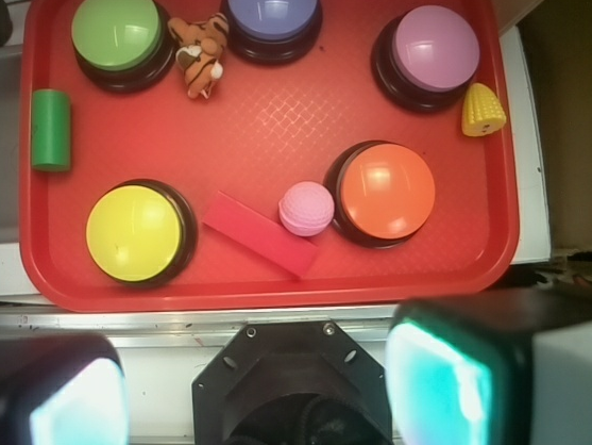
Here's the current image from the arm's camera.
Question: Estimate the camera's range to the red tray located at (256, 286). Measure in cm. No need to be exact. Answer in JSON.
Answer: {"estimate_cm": 28}

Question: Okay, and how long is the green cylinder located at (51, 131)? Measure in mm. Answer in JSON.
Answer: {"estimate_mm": 63}

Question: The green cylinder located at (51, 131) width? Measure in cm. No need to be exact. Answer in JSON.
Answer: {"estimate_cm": 3}

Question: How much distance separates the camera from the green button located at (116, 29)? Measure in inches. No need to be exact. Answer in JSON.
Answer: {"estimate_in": 10}

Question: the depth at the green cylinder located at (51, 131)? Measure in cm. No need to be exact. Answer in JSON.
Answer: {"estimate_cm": 26}

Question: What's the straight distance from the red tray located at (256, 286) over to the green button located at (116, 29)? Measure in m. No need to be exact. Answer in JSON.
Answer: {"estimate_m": 0.23}

